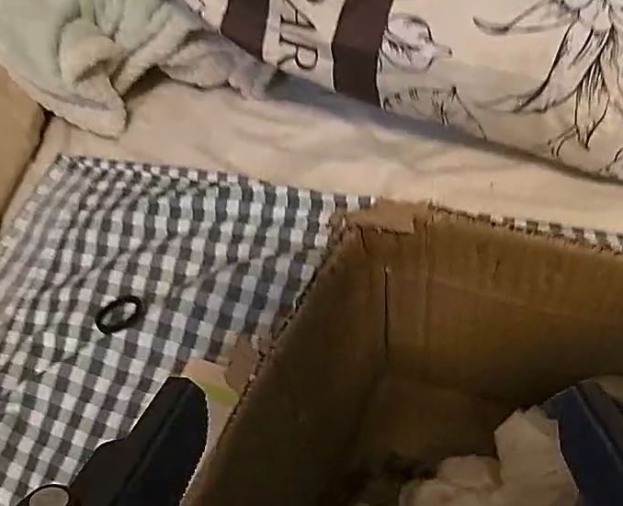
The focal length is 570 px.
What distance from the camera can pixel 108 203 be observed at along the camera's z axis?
46.4 centimetres

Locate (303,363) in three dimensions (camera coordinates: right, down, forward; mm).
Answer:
(-4, 44, 223)

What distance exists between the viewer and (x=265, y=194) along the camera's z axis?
1.505 ft

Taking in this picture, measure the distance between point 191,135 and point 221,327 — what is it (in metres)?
0.234

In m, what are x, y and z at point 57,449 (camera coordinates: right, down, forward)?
(-0.170, 0.128, 0.331)

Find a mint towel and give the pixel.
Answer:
(62, 15)

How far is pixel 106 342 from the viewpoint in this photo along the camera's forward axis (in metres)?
0.378

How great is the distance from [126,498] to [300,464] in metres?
0.179

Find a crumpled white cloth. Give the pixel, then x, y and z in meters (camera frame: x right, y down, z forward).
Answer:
[475,495], at (0.077, 0.119, 0.250)

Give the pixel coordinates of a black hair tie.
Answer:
(118,316)

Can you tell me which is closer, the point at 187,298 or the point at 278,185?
the point at 187,298

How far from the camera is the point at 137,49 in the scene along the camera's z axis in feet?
1.717

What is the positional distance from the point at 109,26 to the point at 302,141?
0.762ft

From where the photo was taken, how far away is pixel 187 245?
1.407 ft

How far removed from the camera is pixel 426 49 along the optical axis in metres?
0.388

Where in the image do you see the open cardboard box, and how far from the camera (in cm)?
(539, 309), 24.7 cm

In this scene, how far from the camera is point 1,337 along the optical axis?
1.268 feet

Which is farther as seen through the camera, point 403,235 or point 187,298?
point 187,298

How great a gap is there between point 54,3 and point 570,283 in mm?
522

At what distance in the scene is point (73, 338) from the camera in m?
0.382

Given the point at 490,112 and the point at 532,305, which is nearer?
the point at 532,305
